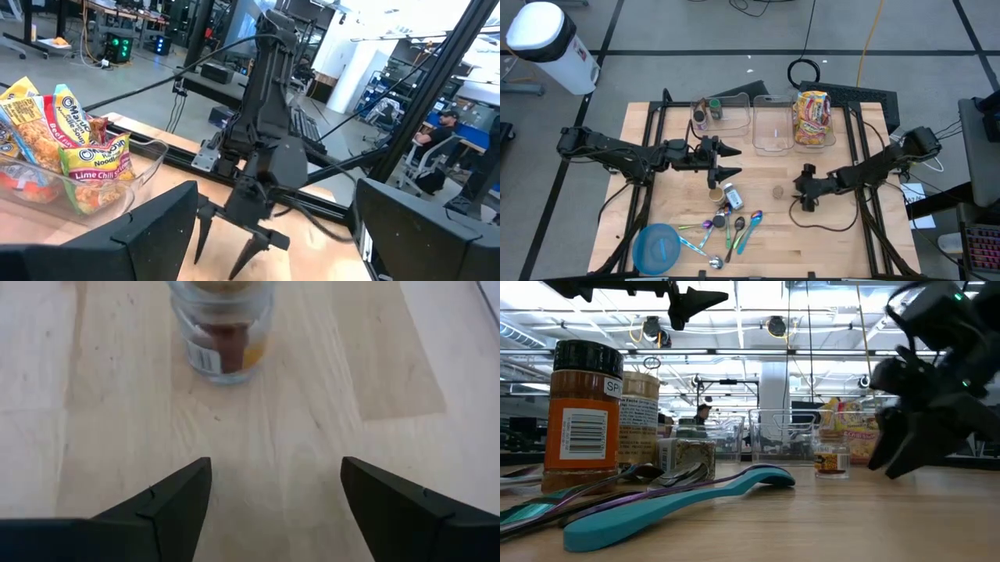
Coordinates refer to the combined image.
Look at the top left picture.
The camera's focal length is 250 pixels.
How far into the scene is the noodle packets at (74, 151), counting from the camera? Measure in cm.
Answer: 38 cm
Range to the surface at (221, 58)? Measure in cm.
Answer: 101 cm
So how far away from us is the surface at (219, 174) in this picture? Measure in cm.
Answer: 63 cm
